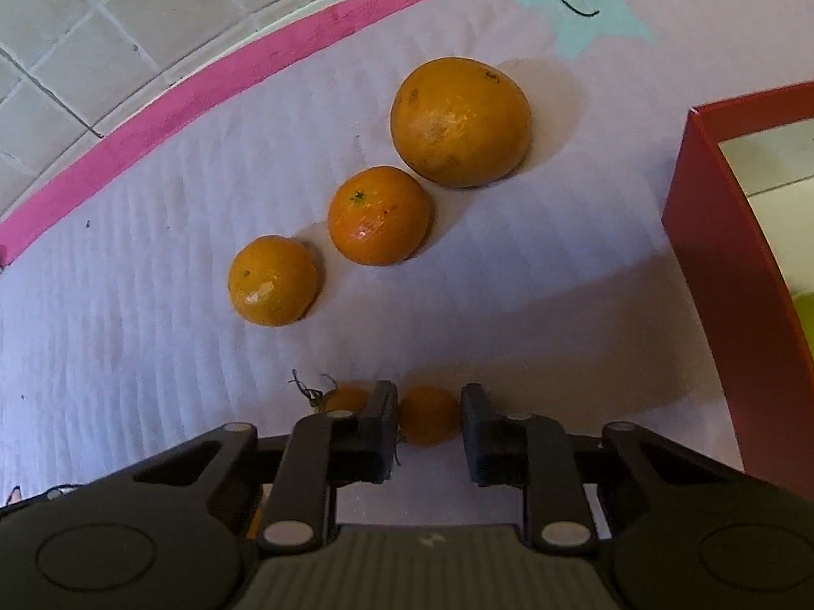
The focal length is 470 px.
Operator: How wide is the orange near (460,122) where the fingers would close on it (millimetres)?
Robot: ~56 mm.
